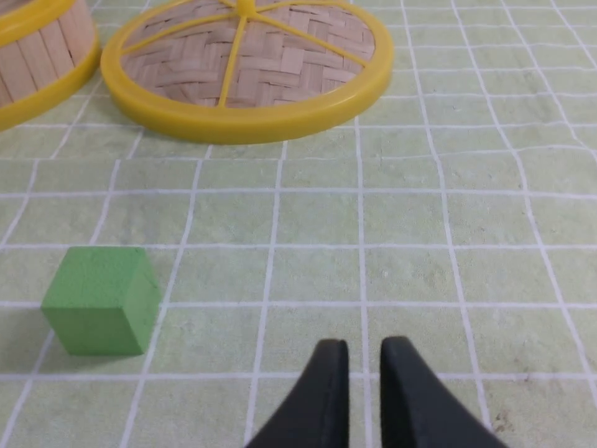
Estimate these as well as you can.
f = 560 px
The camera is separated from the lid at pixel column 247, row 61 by 15 inches.
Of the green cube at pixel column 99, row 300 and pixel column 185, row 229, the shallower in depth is the green cube at pixel column 99, row 300.
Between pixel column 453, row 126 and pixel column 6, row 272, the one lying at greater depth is pixel column 453, row 126.
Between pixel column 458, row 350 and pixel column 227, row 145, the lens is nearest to pixel column 458, row 350.
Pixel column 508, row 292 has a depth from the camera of 11 inches.
